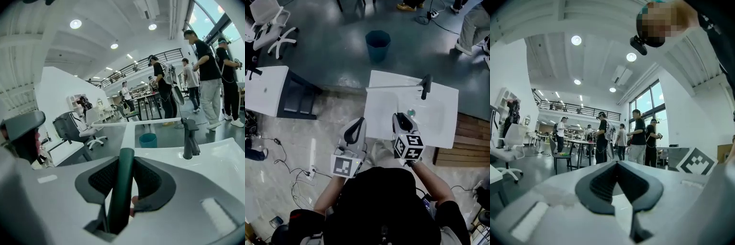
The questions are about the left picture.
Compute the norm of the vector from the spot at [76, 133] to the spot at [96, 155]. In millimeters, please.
roughly 1050 mm
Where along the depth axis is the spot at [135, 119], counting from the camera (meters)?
roughly 2.606 m
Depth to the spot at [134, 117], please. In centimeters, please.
roughly 283.9 cm
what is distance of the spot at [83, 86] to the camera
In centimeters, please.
roughly 341.0 cm
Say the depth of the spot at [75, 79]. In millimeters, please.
roughly 3021 mm
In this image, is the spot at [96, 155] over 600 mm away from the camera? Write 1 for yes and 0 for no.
1
